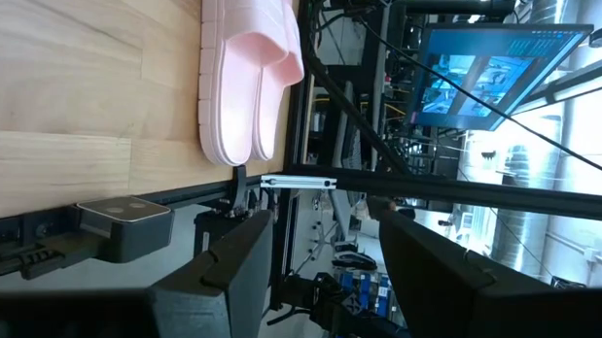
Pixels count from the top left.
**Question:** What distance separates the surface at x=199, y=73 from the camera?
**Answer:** Roughly 12 in.

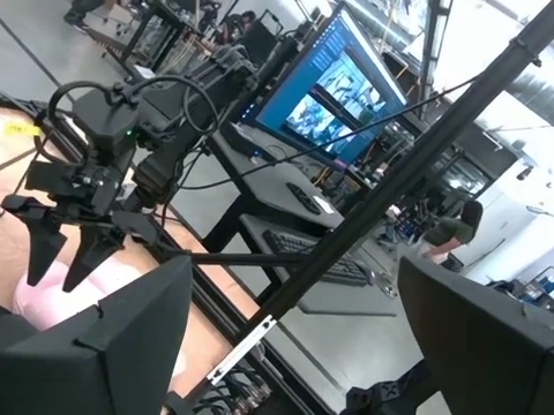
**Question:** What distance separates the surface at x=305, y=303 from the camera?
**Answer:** Roughly 36 in.

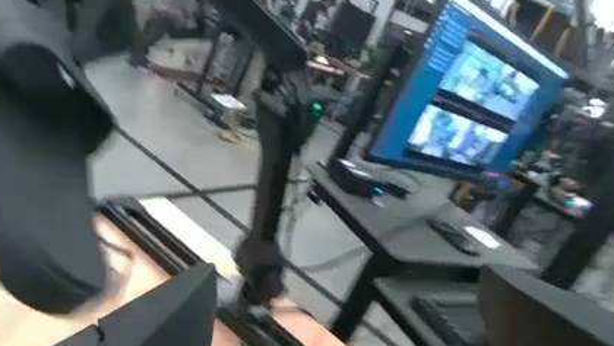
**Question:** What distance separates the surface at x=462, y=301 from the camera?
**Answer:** Roughly 41 in.

